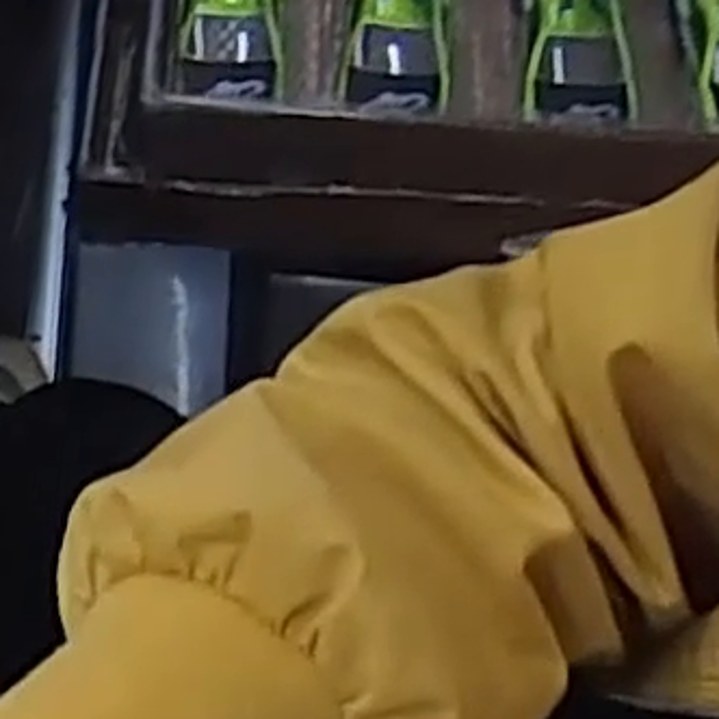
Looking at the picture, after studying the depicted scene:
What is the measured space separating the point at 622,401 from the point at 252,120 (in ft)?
1.085

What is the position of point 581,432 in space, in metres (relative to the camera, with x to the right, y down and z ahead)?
(0.050, 0.016, 0.328)

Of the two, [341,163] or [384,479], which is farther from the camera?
[341,163]

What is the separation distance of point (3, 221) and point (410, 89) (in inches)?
40.66

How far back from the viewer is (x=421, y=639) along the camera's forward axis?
0.915 ft

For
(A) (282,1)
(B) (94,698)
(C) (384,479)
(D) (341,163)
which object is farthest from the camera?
(A) (282,1)

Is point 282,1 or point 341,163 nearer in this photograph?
point 341,163

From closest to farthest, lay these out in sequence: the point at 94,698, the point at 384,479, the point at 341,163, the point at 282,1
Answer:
the point at 94,698 → the point at 384,479 → the point at 341,163 → the point at 282,1

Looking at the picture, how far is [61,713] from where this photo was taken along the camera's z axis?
0.256m

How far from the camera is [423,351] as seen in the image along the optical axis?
0.331 m

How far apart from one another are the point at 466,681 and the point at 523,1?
19.02 inches

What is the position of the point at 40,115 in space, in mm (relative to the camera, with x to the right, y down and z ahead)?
(-345, -264, 1501)

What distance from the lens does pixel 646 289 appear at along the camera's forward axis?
0.333 meters

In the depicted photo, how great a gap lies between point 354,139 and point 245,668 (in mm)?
388

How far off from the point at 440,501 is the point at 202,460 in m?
0.051

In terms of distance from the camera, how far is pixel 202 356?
130.9 centimetres

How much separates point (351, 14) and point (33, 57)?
840 millimetres

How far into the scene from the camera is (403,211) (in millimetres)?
663

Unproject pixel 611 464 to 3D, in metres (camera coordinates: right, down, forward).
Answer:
(0.056, 0.023, 0.327)

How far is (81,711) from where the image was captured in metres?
0.257

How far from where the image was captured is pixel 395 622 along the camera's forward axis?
27.5cm

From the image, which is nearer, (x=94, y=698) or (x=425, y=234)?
(x=94, y=698)

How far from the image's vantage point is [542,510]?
0.997ft
